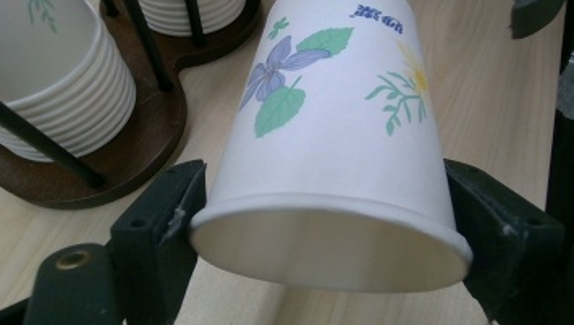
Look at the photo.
| sensor-to-spot at pixel (70,34) distance | 136 millimeters |
| proximity winner the spot at pixel (219,186) vs the spot at pixel (4,15) | the spot at pixel (219,186) |
| line length the spot at pixel (514,105) to the spot at pixel (395,152) | 203 millimeters |
| the spot at pixel (395,152) compared to the spot at pixel (514,105), nearer | the spot at pixel (395,152) |
| depth at the spot at pixel (189,236) | 70 millimeters |
| straight-line distance the spot at pixel (4,15) to the spot at pixel (463,230) | 150 millimeters |
